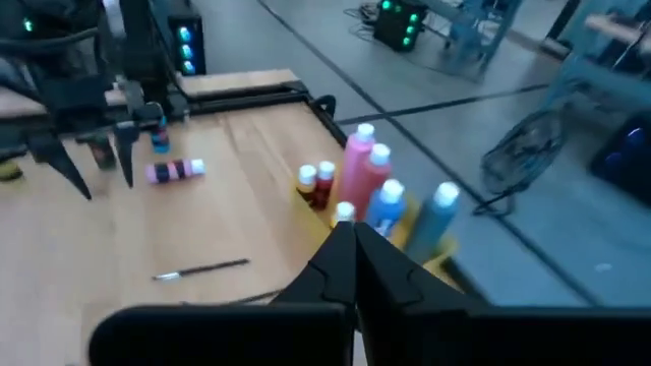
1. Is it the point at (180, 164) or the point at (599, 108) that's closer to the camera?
the point at (180, 164)
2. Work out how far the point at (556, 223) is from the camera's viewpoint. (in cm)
196 cm
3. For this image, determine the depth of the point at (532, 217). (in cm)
197 cm
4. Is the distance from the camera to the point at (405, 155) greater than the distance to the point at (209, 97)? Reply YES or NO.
YES
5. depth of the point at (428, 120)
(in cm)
264 cm
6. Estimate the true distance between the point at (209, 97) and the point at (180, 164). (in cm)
27 cm
